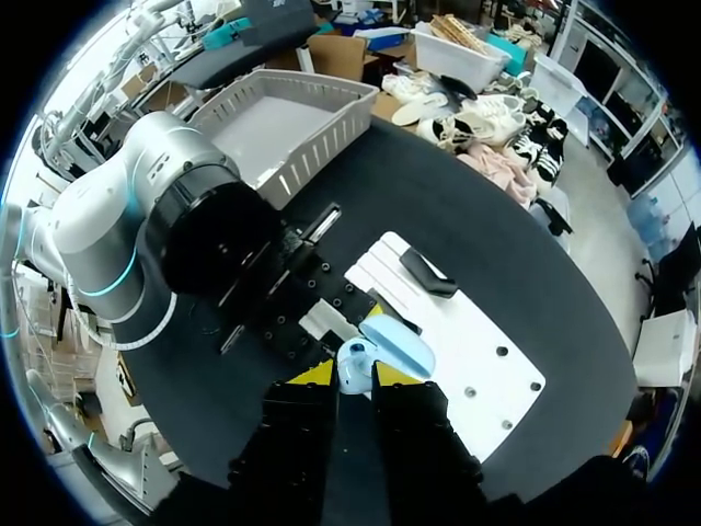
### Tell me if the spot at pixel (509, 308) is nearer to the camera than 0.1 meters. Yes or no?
No.

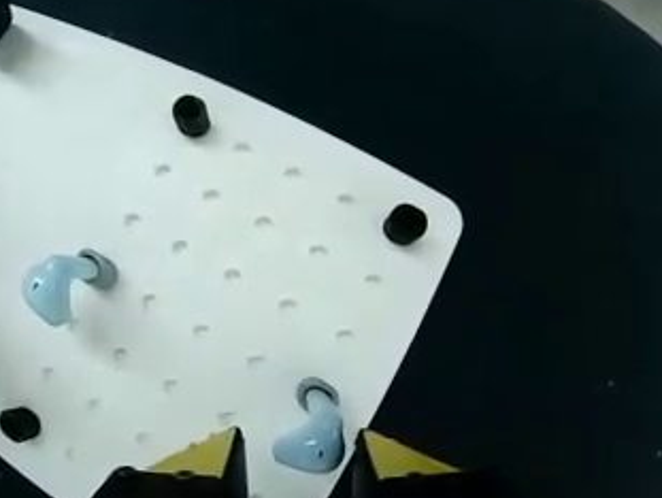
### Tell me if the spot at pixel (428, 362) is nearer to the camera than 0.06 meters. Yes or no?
No.

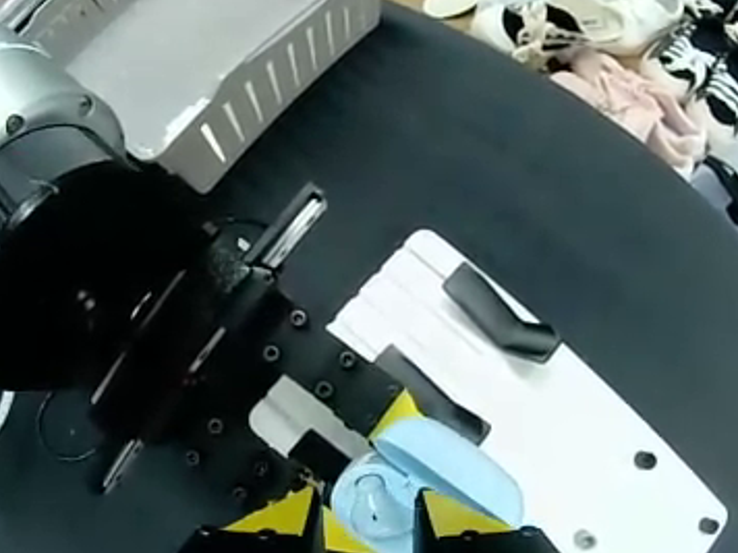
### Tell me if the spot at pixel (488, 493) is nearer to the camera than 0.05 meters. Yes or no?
No.

